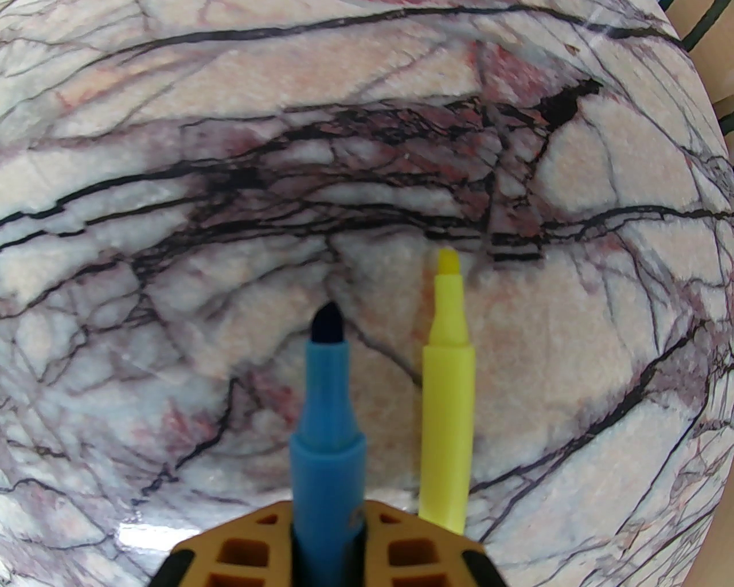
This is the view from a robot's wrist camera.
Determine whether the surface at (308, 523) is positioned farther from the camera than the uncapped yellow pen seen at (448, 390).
No.
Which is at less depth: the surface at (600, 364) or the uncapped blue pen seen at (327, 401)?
The uncapped blue pen seen at (327, 401).
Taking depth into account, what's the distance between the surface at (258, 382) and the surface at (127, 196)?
7.2 cm.
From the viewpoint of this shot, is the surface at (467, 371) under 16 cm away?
Yes.
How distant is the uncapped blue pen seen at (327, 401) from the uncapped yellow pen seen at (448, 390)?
4.4 cm.
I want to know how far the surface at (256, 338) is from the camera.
10.8 cm.
